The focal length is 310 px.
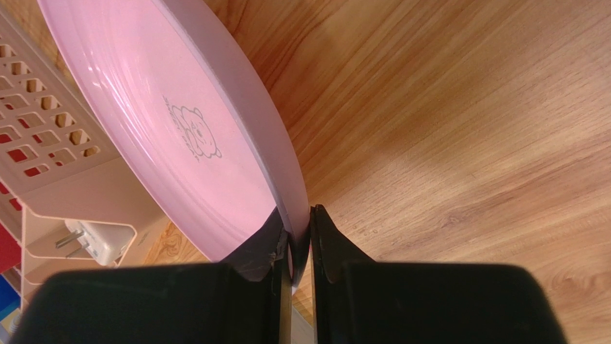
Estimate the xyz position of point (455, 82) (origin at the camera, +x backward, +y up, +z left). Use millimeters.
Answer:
(-137, 39, -66)

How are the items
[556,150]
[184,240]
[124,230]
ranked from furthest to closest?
[184,240] → [124,230] → [556,150]

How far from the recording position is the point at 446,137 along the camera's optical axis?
14.8 centimetres

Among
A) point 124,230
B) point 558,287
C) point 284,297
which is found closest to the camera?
point 284,297

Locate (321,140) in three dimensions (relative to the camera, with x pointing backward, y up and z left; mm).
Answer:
(-182, 18, -9)

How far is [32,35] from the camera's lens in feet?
0.940

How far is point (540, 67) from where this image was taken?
12.0cm

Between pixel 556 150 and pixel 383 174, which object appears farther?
pixel 383 174

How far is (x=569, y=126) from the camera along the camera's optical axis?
124 millimetres

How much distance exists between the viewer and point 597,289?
0.469 feet

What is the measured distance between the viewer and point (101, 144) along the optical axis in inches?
10.86

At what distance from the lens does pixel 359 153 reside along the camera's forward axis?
17.3cm

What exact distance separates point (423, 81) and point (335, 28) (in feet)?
0.163

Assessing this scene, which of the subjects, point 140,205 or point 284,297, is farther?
point 140,205

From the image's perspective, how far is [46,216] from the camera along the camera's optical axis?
22.1 cm

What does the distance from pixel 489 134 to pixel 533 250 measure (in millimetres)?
62

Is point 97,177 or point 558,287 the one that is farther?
point 97,177

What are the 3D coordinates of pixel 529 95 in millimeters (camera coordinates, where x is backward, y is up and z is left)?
(-126, 31, -91)

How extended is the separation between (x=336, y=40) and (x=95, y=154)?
234 millimetres

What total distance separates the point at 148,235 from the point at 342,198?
0.202 metres

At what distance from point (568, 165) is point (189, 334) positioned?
157mm

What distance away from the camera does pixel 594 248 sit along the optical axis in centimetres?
13.7

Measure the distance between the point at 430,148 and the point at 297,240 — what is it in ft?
0.281
